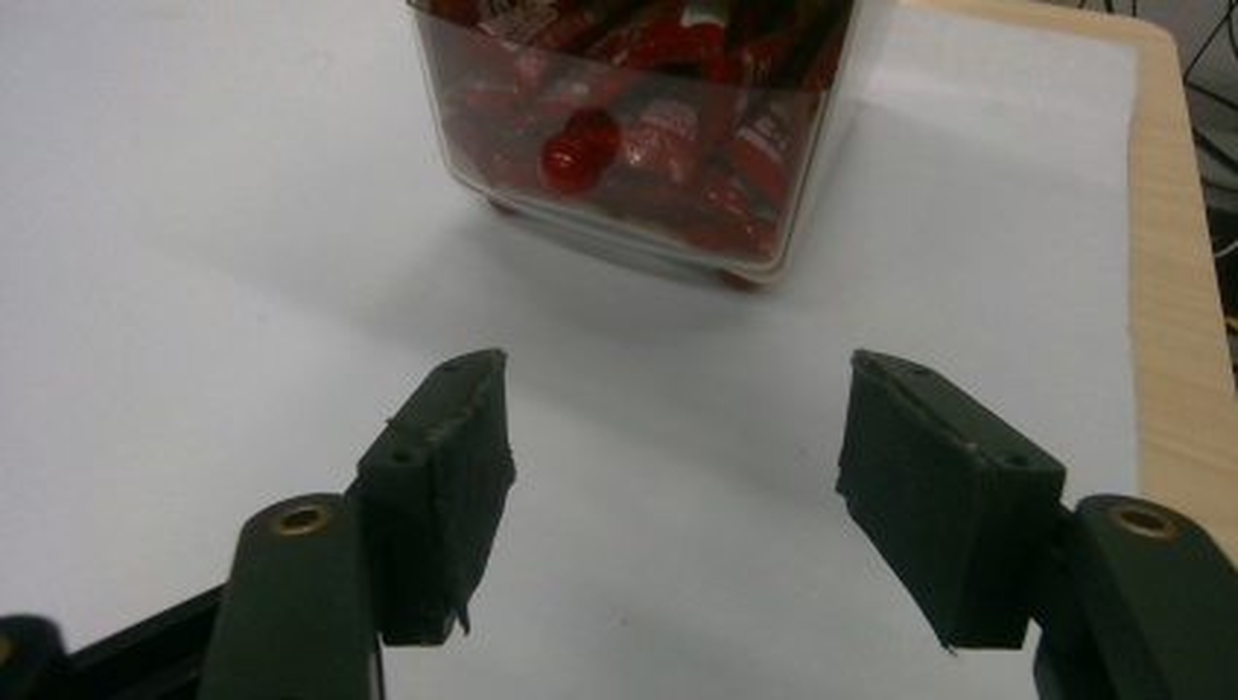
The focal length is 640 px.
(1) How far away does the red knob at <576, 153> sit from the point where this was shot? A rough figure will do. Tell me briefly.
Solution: I'd estimate 7 inches.
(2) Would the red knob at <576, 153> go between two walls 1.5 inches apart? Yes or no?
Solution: yes
